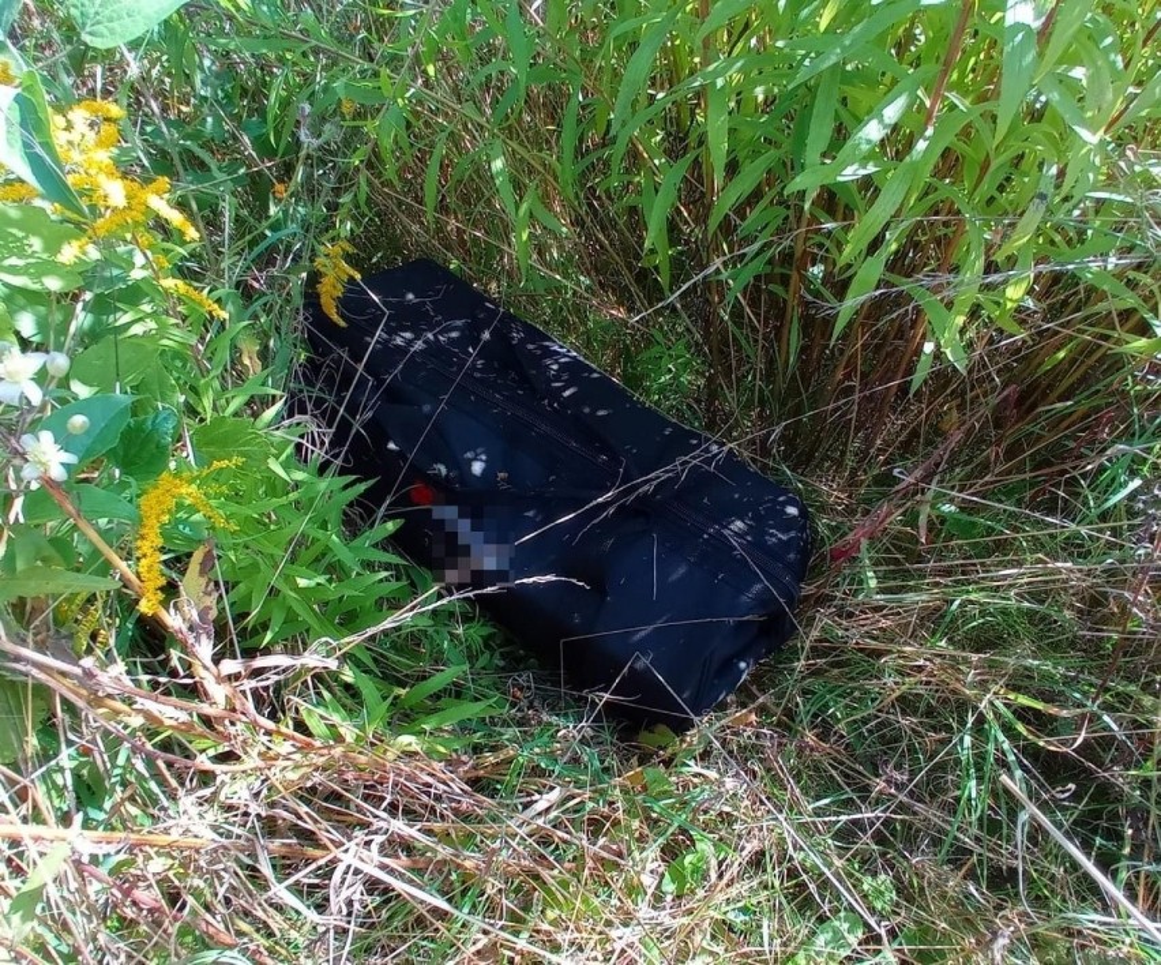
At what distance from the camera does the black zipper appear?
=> 1222 millimetres
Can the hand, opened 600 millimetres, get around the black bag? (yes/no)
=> yes
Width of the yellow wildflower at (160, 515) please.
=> 71 millimetres
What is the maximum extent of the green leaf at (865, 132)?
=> 165 millimetres
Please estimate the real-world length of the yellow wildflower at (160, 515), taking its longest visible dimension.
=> 127 millimetres
